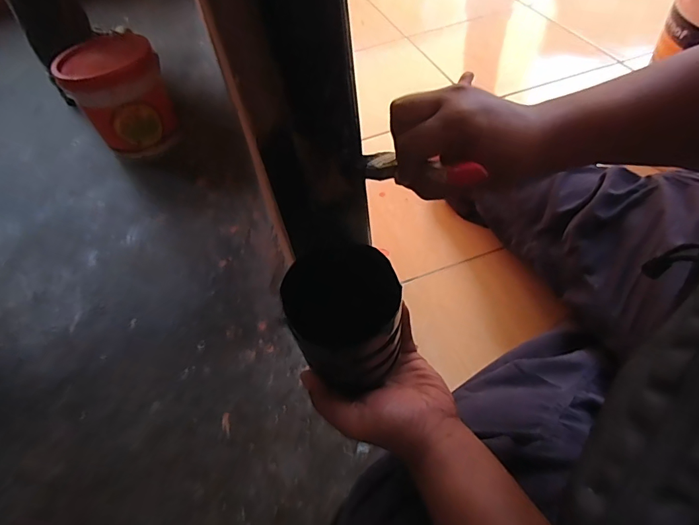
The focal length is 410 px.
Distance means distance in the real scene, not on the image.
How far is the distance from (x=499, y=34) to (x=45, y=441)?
129.9 centimetres

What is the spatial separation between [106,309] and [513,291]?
638mm

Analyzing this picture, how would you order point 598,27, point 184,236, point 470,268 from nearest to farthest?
point 470,268
point 184,236
point 598,27

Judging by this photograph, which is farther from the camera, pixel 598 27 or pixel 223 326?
pixel 598 27

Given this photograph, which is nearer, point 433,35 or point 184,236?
point 184,236

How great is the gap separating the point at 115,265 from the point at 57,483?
0.345 m

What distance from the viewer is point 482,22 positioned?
44.94 inches

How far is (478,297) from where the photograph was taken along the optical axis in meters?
0.643

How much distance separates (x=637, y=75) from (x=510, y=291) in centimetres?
38.6

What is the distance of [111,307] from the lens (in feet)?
2.139

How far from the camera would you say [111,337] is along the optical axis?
2.060 ft

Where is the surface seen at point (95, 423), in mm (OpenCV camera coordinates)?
(-346, 219, 563)

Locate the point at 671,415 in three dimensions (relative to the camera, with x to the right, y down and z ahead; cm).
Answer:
(15.6, 7.4, 20.0)

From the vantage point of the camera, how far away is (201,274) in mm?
711

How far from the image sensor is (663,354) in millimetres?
220

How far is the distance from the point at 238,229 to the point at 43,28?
716 mm

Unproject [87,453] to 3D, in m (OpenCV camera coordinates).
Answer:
(-0.332, 0.242, 0.524)

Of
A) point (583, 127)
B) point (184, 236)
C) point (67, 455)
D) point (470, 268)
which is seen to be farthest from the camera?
point (184, 236)

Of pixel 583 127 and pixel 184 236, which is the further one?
pixel 184 236

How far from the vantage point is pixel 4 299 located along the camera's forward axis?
71.3 centimetres

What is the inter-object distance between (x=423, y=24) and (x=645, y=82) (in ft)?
4.566

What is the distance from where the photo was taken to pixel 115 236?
2.527 feet

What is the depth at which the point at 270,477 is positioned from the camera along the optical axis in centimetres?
50.5
